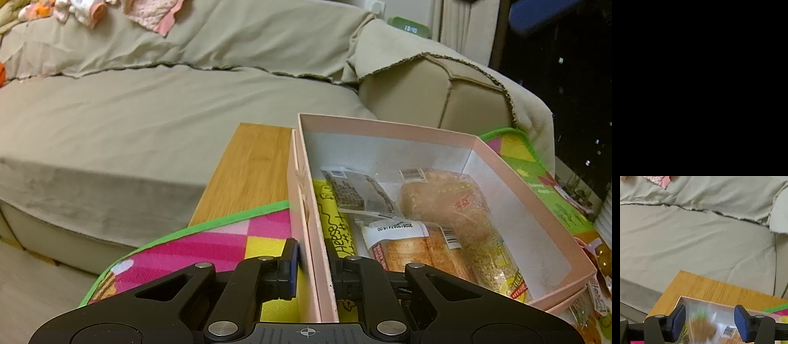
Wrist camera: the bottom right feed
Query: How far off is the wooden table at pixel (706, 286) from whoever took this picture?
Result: 456mm
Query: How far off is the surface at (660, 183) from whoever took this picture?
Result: 983mm
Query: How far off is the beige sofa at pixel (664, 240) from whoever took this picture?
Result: 725mm
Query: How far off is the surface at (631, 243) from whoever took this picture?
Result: 709mm
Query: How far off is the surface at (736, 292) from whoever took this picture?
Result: 440mm
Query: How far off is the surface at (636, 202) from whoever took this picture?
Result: 1103mm
